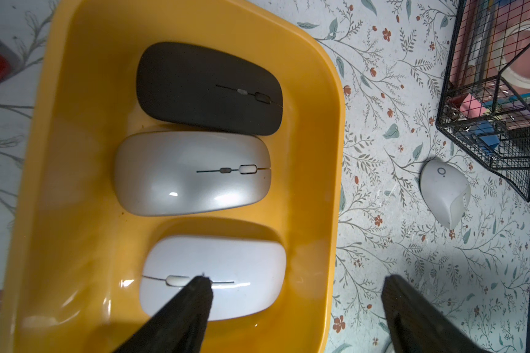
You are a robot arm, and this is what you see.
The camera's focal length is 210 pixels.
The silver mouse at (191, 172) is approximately 5.5 centimeters in width.
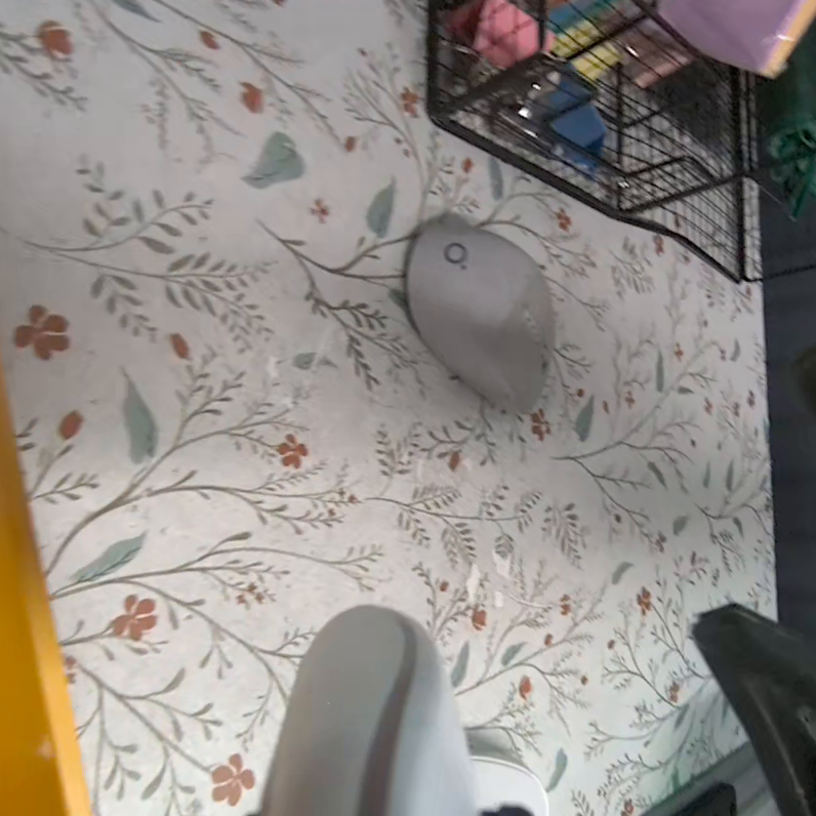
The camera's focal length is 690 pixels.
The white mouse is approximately 8.9 centimeters in width.
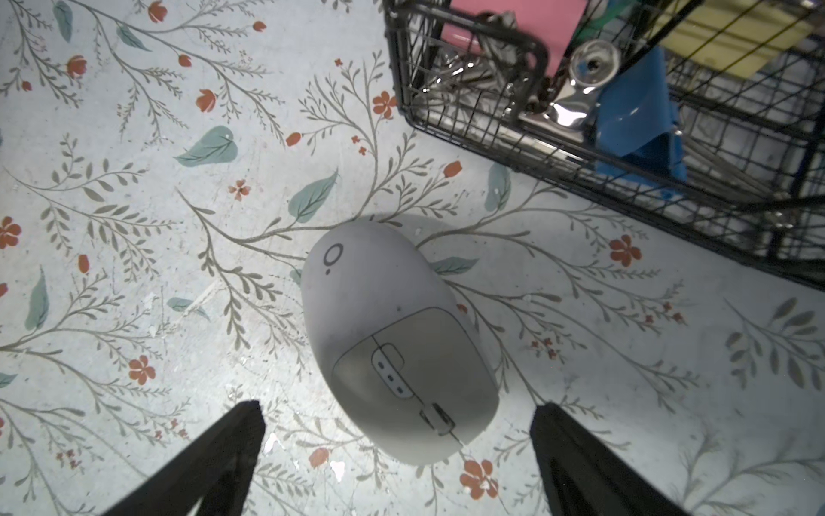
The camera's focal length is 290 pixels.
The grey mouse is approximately 5.9 centimeters in width.
